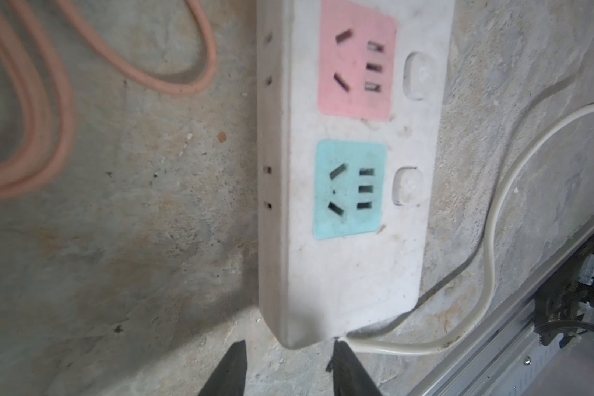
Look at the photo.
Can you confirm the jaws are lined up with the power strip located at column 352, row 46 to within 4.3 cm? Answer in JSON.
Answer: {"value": false}
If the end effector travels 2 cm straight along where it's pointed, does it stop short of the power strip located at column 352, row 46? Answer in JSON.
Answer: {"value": true}
